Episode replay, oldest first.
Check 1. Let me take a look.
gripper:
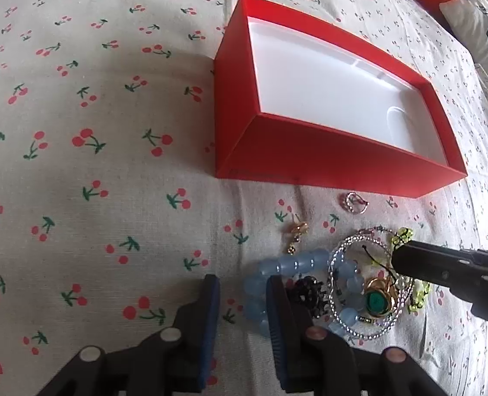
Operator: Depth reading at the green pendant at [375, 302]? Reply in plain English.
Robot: About 139 mm from the camera.
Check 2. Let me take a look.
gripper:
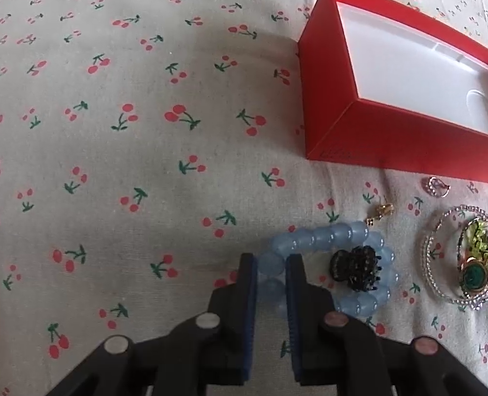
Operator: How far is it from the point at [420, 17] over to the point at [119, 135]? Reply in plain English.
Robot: approx 196 mm
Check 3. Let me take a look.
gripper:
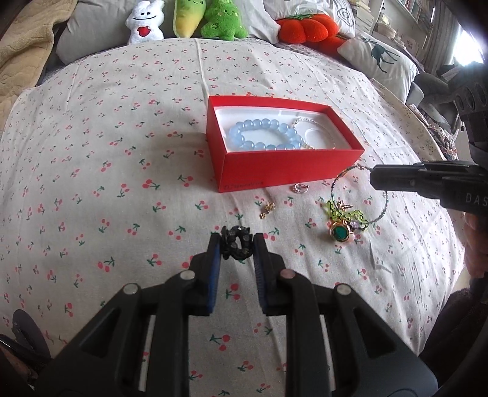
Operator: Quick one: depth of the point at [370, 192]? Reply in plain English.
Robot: I'd estimate 221 mm.
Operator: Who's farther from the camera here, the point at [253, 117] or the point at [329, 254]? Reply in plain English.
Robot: The point at [253, 117] lies farther out.
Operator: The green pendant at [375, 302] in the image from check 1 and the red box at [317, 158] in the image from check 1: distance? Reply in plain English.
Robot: The distance is about 95 mm.
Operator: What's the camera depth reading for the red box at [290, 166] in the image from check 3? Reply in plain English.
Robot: It's 180 mm away.
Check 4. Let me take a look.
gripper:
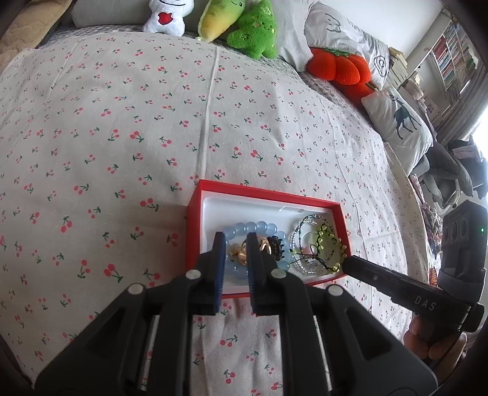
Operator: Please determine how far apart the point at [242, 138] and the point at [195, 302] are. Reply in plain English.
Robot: Around 227 mm.
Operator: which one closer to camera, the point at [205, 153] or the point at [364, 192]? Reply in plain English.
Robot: The point at [205, 153] is nearer the lens.
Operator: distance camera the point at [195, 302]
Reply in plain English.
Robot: Roughly 64 mm from the viewpoint.
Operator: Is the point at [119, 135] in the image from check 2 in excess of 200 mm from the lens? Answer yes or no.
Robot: No.
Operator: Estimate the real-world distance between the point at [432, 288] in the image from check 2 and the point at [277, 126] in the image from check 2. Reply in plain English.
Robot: Roughly 132 mm in a straight line.
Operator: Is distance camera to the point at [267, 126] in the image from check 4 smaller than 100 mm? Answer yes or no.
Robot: No.
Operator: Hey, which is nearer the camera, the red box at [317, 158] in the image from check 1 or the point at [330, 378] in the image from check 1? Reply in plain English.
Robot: Closer: the point at [330, 378] in the image from check 1
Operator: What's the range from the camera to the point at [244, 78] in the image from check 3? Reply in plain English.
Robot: 323 mm from the camera.
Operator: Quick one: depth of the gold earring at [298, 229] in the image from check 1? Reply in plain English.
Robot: 145 mm or so.
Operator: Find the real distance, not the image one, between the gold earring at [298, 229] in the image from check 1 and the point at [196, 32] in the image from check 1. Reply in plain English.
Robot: 153 mm or so.
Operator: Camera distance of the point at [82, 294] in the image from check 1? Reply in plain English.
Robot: It's roughly 94 mm from the lens.
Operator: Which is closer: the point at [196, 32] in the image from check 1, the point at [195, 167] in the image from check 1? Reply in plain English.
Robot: The point at [195, 167] in the image from check 1 is closer to the camera.
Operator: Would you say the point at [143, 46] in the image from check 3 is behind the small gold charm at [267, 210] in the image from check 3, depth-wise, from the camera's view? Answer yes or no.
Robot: Yes.
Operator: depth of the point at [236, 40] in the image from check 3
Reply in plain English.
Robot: Close to 517 mm.
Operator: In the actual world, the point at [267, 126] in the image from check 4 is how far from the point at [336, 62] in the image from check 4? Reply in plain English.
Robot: Close to 608 mm.
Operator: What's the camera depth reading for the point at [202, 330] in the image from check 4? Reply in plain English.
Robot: 136 mm or so.
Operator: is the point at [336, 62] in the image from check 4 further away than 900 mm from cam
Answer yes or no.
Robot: No.
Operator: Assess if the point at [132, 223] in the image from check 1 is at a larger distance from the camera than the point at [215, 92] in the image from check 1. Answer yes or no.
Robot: No.
